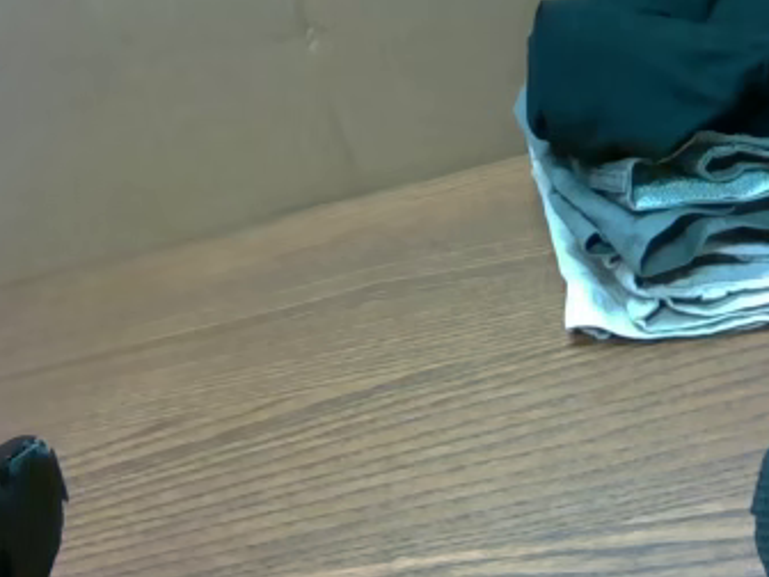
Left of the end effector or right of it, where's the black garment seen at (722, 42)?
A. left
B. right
B. right
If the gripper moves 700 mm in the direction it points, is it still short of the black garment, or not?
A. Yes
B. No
B. No
